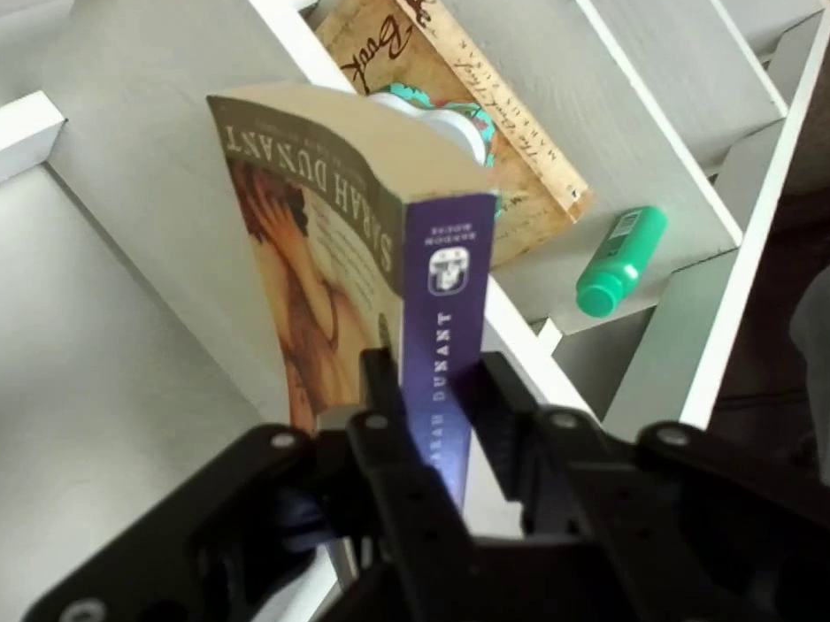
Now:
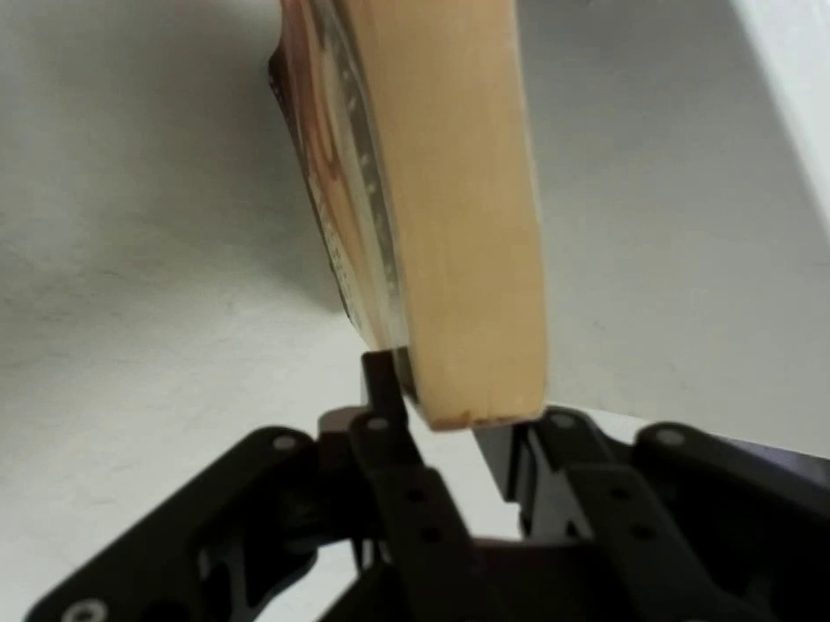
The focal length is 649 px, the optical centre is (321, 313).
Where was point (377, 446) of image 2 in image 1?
on the gripper
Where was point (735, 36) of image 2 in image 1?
out of view
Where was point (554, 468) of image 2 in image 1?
on the gripper
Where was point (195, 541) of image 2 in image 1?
on the gripper
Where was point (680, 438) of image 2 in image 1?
on the gripper
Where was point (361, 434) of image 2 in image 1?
on the gripper
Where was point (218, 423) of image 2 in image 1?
out of view
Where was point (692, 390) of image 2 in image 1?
out of view
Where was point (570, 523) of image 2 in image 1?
on the gripper
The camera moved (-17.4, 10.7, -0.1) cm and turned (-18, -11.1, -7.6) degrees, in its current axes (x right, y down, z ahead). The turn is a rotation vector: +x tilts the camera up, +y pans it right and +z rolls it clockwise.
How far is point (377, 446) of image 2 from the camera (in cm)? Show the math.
Match in image 1: it moves with the camera, so can't triangulate
Estimated depth ≈ 11.9 cm
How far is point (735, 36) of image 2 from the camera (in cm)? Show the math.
Match in image 1: out of view, so can't triangulate
Estimated depth ≈ 16.1 cm
